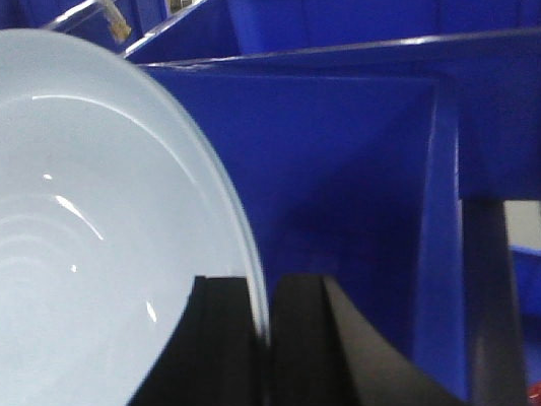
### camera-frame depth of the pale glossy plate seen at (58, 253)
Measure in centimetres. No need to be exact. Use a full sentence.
The pale glossy plate seen at (58, 253) is at a depth of 17cm.

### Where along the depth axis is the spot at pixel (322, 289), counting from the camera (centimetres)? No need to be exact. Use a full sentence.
From the lens, the spot at pixel (322, 289) is about 11cm away.

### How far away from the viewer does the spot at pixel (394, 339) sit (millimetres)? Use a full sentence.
The distance between the lens and the spot at pixel (394, 339) is 411mm.

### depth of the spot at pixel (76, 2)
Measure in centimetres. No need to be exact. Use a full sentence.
In camera coordinates, the spot at pixel (76, 2) has a depth of 94cm.

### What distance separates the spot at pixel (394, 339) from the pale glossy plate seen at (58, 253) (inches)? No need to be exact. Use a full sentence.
The 3D distance between the spot at pixel (394, 339) and the pale glossy plate seen at (58, 253) comes to 12in.

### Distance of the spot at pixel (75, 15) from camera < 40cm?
No

